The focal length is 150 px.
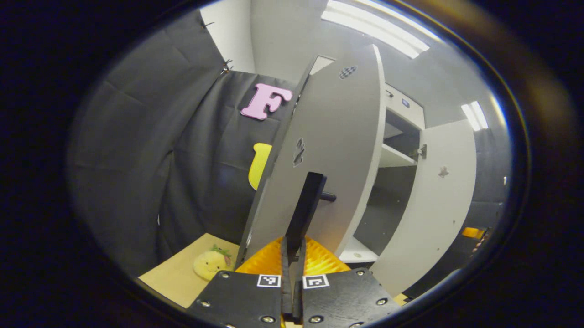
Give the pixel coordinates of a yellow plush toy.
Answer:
[210, 263]

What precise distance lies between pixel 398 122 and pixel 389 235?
47.2 cm

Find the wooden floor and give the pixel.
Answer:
[182, 280]

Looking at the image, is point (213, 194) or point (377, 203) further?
point (213, 194)

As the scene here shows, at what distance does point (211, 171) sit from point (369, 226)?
0.87 meters

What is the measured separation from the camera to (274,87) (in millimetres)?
835

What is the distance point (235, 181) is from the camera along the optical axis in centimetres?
75.0

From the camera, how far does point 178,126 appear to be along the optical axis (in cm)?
67.3

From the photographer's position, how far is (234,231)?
2.374 feet

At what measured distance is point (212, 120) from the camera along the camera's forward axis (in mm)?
759

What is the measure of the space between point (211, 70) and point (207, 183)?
2.933 feet

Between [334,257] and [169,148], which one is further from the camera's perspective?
[169,148]

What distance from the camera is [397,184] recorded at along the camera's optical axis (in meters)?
0.45

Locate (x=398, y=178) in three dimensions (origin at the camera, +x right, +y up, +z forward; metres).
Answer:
(0.421, -0.054, 0.463)

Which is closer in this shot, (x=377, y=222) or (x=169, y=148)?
(x=377, y=222)

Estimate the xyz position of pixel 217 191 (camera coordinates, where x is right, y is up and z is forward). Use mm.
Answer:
(-415, -161, 733)

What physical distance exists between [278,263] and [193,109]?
1032 millimetres

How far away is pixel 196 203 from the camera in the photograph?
0.71 meters

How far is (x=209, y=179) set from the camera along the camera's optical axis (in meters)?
0.73
